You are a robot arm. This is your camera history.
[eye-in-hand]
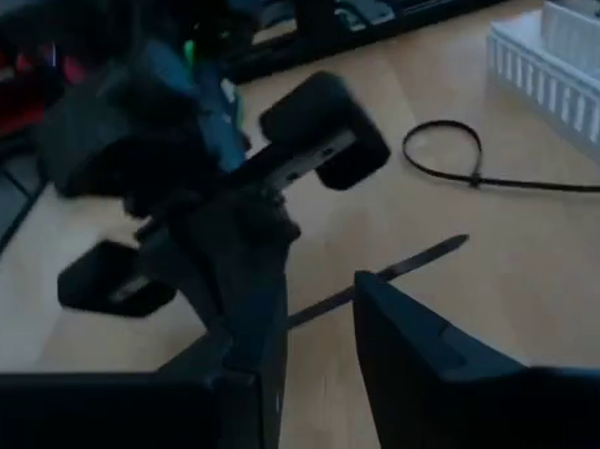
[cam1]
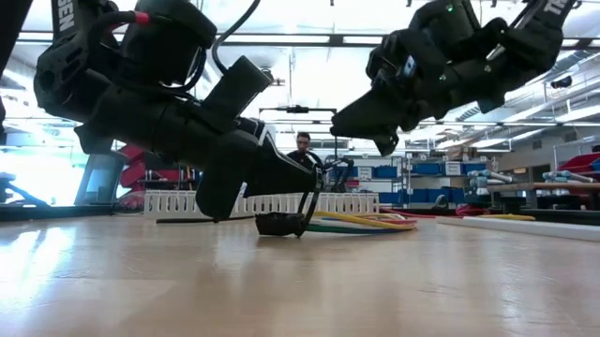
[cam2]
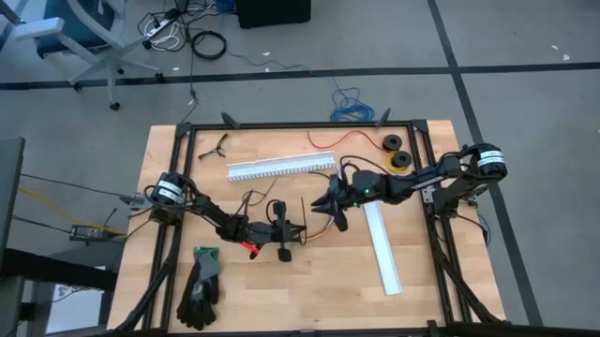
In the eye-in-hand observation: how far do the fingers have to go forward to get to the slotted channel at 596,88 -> 160 millimeters
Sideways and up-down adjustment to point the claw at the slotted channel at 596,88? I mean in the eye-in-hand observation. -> Right: 178 millimeters and up: 40 millimeters
